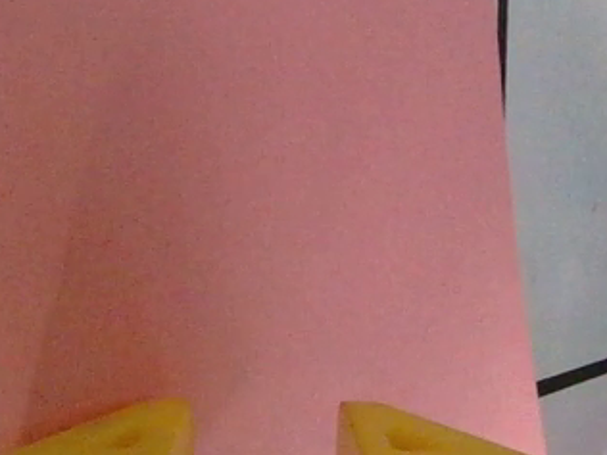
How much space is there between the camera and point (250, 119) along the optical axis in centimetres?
11.0

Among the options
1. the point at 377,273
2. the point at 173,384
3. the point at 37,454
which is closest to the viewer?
the point at 37,454

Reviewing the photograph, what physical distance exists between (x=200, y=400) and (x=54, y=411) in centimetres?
2.0

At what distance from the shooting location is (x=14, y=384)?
0.286 ft

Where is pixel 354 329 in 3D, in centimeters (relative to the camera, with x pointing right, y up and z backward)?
(0.8, -1.6, -12.6)

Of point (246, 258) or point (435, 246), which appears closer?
point (246, 258)

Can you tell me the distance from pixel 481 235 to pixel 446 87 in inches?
1.17

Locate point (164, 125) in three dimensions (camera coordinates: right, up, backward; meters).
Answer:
(-0.018, 0.013, -0.097)

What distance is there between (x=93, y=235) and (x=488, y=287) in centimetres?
8.5

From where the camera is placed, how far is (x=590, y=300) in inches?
7.63

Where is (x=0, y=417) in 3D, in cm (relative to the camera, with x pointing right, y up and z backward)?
(-3.5, -2.2, -8.7)

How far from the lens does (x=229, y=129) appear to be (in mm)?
106

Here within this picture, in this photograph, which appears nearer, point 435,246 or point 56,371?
point 56,371

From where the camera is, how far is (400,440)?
3.29 inches

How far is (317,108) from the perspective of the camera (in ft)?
0.394

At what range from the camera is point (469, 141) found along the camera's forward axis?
145 mm

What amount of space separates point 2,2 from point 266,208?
1.86 inches

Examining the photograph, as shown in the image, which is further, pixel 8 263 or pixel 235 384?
pixel 235 384

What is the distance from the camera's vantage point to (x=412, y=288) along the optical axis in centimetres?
13.7

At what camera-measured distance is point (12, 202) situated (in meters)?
0.085

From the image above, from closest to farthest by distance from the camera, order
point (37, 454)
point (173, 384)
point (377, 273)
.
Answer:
1. point (37, 454)
2. point (173, 384)
3. point (377, 273)
